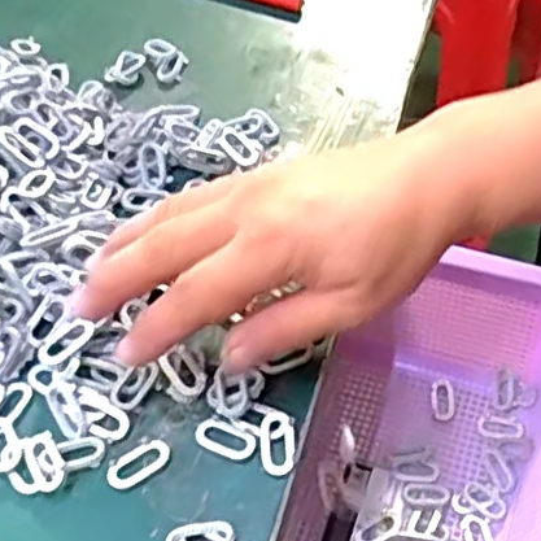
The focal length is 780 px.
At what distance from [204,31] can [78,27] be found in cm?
7.7

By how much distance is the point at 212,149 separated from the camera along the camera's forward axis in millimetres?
396

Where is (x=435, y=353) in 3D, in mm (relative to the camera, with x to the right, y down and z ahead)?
(94, 47, 436)

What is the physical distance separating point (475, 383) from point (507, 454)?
4.7 centimetres

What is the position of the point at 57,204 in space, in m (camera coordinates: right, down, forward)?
(-0.098, -0.030, 0.380)

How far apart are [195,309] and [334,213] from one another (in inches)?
2.41

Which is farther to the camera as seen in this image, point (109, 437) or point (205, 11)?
point (205, 11)

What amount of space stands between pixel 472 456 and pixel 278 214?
0.651 feet

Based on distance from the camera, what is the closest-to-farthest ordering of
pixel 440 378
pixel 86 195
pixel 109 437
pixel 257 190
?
pixel 257 190 → pixel 109 437 → pixel 86 195 → pixel 440 378

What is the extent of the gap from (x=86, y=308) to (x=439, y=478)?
20.4 centimetres

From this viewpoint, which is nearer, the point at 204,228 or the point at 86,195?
the point at 204,228

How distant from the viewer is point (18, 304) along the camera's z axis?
1.133ft

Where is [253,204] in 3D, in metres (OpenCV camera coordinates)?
(-0.005, -0.023, 0.281)

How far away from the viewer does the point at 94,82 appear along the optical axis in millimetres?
451

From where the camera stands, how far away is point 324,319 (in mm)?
285

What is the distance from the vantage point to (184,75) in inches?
18.01

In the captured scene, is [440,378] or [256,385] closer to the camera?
[256,385]

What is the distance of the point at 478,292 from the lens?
0.40 meters

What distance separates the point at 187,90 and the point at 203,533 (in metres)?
0.26

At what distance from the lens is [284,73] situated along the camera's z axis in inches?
17.99

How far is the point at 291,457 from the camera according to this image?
0.30 meters

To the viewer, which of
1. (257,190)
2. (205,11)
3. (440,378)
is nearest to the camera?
(257,190)

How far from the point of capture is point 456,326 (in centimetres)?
41.9
